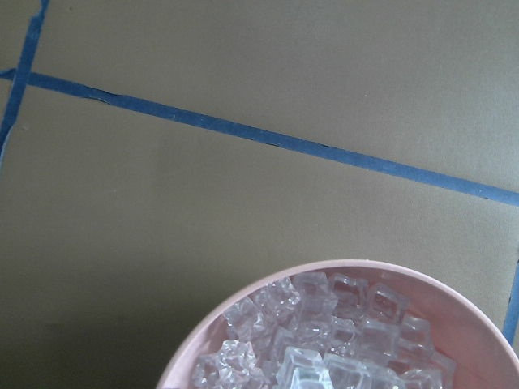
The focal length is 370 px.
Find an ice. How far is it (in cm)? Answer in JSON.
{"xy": [388, 304], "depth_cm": 23.7}
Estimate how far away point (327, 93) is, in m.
0.285
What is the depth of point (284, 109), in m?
0.283
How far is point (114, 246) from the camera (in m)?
0.276
